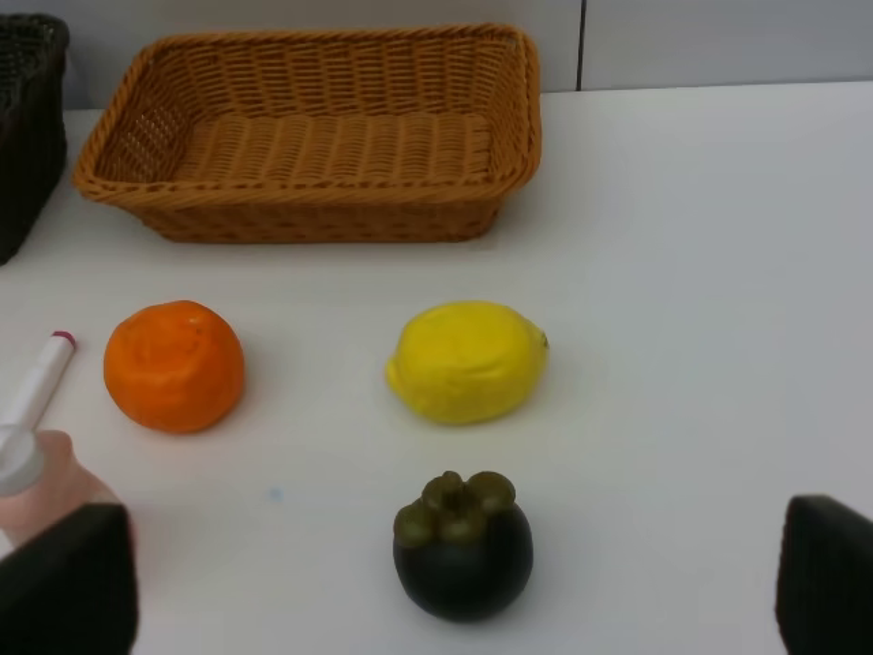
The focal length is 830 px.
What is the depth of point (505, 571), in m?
0.357
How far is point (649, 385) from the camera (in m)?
0.470
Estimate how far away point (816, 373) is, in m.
0.470
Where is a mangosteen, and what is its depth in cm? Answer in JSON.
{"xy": [464, 545], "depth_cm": 35.6}
